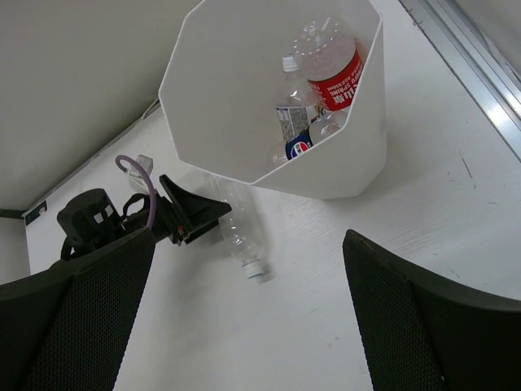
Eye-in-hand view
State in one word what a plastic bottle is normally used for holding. Drinks
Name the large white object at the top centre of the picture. A white open bin
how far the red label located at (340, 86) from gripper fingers 26.1 cm.
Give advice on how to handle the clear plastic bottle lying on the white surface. Grip it gently around the middle so the thin plastic doesn't get crushed.
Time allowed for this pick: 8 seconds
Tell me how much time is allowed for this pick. The time allowed for this pick is 8 seconds.
